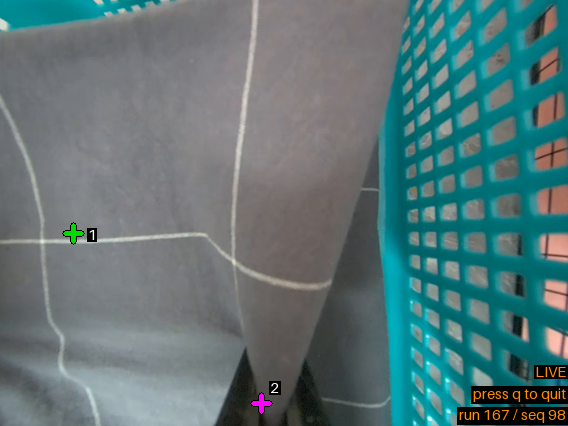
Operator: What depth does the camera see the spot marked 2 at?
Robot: The camera sees the spot marked 2 at a depth of 68 mm.
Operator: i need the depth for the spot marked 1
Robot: The depth of the spot marked 1 is 84 mm.
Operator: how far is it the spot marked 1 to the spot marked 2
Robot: As the crow flies, the spot marked 1 to the spot marked 2 is 74 mm.
